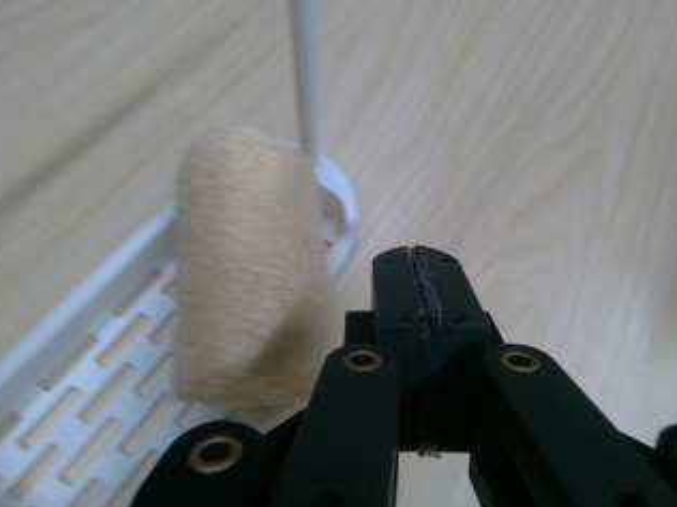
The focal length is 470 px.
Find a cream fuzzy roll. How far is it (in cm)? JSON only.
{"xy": [247, 279], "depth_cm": 12.6}
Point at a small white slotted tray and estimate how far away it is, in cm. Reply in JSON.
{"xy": [54, 394], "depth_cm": 15.5}
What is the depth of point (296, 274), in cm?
13.1
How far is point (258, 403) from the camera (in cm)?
13.3
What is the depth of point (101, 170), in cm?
19.7
